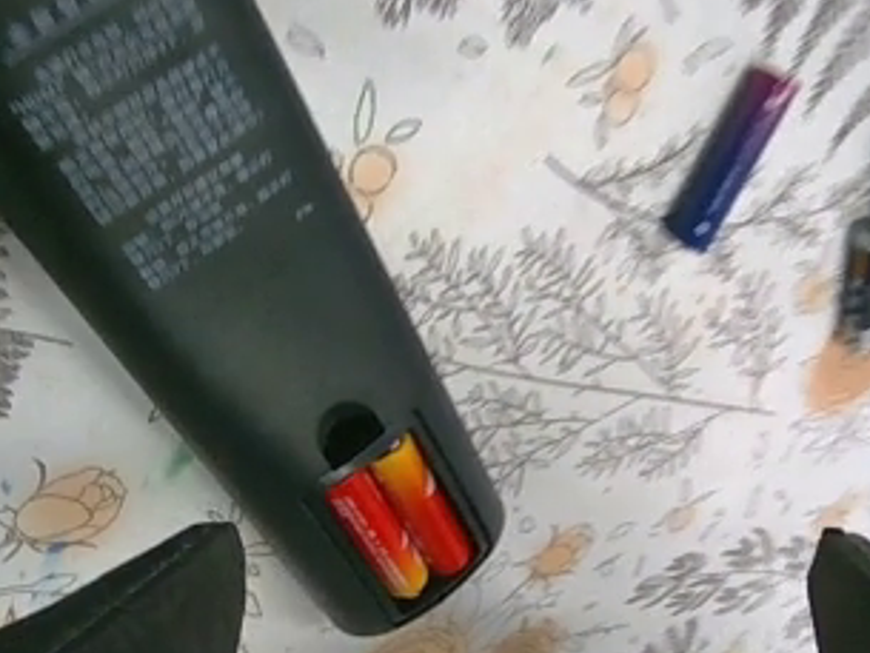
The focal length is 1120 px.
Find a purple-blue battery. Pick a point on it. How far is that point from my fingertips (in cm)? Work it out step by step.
Where the fingertips would meet: pixel (526, 556), depth ≈ 14.9 cm
Purple-blue battery: pixel (740, 138), depth ≈ 24.6 cm
Ahead = object depth - fingertip depth = 24.6 - 14.9 = 9.7 cm
Right of the fingertips ≈ 4.6 cm
Down from the fingertips ≈ -8.0 cm
Straight-line distance = sqrt(ahead^2 + right^2 + down^2) = sqrt(9.7^2 + 4.6^2 + (-8.0)^2) = 13.4 cm
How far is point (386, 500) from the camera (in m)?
0.221
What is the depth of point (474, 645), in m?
0.303
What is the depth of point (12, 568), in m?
0.199
